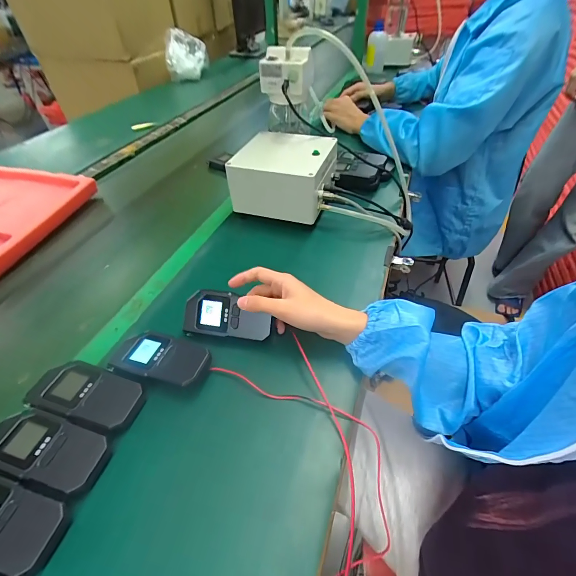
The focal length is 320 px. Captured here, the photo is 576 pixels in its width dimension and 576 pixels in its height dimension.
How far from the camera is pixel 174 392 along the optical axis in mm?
363

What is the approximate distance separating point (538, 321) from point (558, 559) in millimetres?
196

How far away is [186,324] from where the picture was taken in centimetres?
41.4

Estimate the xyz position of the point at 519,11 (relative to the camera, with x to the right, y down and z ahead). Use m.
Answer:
(0.447, -0.535, 0.623)

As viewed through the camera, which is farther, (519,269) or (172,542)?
(519,269)

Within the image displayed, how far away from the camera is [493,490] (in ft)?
0.999

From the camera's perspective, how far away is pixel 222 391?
0.369 metres

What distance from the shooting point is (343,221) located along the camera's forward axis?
582 mm

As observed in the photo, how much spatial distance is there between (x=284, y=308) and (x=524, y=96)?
0.719 metres

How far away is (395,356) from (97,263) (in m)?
0.664

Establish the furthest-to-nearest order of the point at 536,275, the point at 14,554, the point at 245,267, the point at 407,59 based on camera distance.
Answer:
1. the point at 407,59
2. the point at 536,275
3. the point at 245,267
4. the point at 14,554

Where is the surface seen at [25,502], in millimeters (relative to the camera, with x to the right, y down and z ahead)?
(-229, 187, 281)

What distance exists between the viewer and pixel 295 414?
1.175 ft

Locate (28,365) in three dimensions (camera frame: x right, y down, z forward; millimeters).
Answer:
(-452, 136, 561)

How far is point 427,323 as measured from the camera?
340mm

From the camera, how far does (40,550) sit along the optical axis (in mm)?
260

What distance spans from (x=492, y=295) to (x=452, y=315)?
0.658 meters

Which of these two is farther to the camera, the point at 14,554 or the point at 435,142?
the point at 435,142

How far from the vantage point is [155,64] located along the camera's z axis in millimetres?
1187

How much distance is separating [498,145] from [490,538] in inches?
31.43

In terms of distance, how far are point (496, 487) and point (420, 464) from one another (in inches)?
5.29

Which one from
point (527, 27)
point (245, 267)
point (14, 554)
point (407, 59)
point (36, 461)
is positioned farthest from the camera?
point (407, 59)

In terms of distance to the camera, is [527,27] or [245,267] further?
[527,27]
